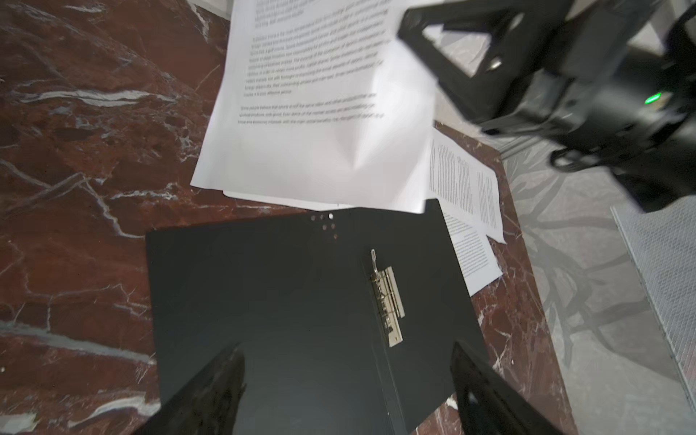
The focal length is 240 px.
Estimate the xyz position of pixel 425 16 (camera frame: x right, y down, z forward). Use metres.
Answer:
(0.050, -0.118, 0.154)

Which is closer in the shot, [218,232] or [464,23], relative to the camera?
[464,23]

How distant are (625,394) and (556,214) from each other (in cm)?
39.3

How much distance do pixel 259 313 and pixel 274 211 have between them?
120mm

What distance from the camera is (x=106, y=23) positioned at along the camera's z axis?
0.951ft

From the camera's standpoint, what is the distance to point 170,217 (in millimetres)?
266

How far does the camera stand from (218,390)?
7.7cm

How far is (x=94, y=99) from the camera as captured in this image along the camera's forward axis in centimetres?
26.2

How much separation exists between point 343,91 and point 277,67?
0.261ft

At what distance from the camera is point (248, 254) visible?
296 mm

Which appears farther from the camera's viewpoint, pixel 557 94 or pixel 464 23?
pixel 464 23

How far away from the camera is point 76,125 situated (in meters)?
0.248

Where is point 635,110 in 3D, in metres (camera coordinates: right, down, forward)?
(0.154, -0.053, 0.130)

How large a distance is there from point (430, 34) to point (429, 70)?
0.023 meters

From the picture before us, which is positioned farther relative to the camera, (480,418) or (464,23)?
(464,23)

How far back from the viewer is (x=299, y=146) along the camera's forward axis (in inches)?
7.91

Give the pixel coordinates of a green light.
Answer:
[653,99]

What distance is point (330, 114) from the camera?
0.188 meters
